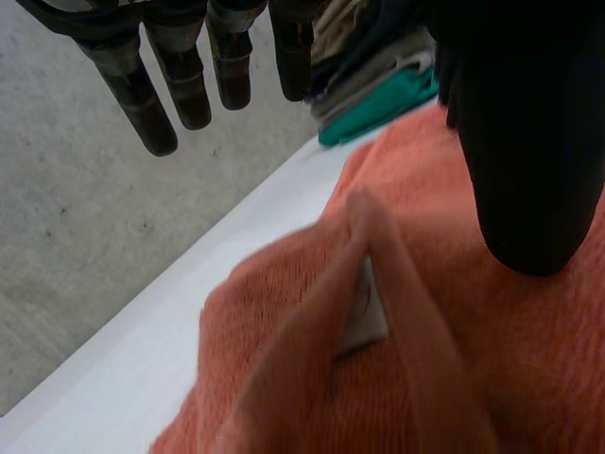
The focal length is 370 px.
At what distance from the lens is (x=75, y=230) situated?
0.55m

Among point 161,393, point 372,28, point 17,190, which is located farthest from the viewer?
point 17,190

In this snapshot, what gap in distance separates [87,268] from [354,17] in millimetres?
507

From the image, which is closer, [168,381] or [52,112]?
[168,381]

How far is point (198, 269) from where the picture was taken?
1.544 feet

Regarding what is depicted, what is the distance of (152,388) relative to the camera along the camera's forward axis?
0.26 metres

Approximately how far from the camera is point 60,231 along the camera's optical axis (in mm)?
540

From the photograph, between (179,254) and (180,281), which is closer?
(180,281)

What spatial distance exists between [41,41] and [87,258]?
0.34 m

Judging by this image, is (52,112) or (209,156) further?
(209,156)

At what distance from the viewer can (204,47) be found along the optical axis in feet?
2.43

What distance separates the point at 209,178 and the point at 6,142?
30.6 centimetres

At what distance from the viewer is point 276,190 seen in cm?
59.3

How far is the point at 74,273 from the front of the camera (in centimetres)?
54.2

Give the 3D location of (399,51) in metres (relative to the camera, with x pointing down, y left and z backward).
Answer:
(-0.215, -0.115, -0.443)

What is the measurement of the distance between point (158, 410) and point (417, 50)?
1.463 ft

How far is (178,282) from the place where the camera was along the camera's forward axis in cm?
47.9

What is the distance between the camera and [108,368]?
356 millimetres

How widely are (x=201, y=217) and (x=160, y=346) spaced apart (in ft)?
1.30

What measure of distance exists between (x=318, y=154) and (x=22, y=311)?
1.604ft

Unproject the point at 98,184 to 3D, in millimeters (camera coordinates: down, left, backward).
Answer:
(-71, 323, -582)

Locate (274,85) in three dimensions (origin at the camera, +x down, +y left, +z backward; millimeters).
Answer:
(-331, 66, -847)

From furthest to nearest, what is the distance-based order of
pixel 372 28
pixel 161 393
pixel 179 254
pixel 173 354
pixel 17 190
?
1. pixel 179 254
2. pixel 17 190
3. pixel 372 28
4. pixel 173 354
5. pixel 161 393
